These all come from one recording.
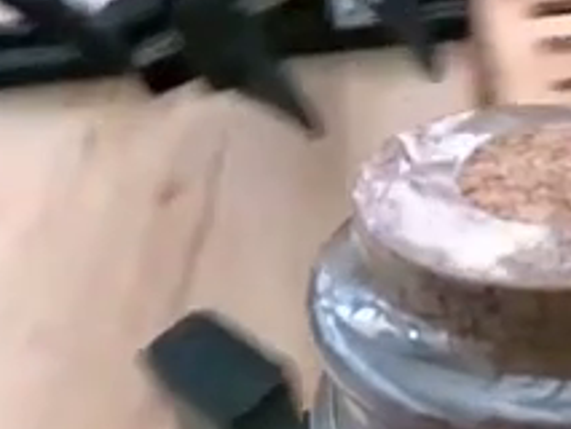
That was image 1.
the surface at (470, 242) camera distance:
67 millimetres
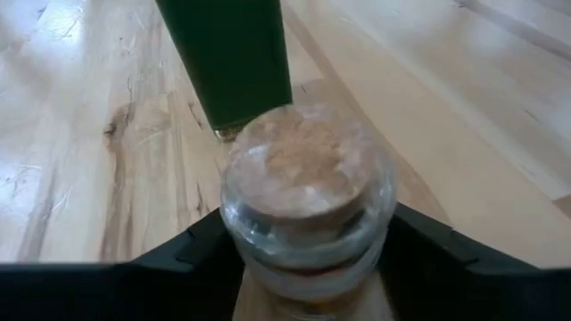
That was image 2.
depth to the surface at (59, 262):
117 millimetres
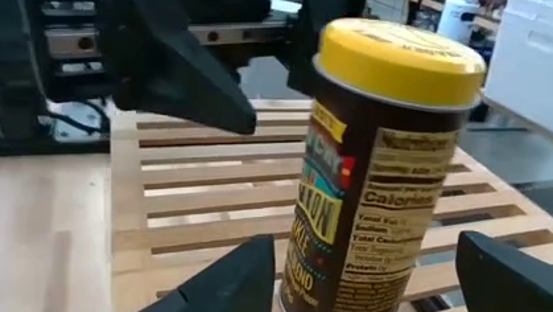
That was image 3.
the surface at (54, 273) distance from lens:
406 millimetres
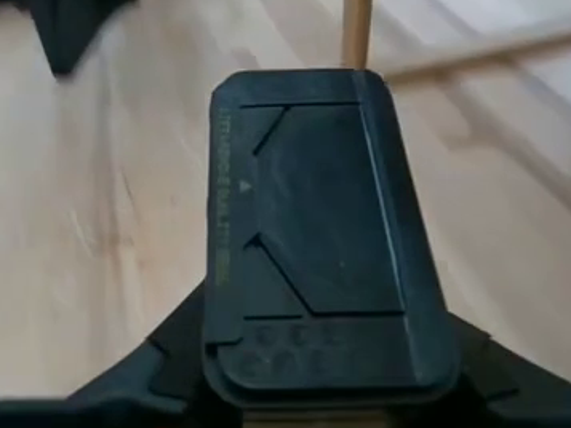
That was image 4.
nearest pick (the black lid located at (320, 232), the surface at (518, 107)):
The black lid located at (320, 232)
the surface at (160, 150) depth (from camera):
304 millimetres
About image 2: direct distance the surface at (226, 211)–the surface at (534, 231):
106 millimetres
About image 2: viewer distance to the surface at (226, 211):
84 millimetres
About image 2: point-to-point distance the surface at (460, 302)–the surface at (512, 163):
86 millimetres
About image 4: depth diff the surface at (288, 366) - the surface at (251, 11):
-361 millimetres
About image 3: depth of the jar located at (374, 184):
123 millimetres
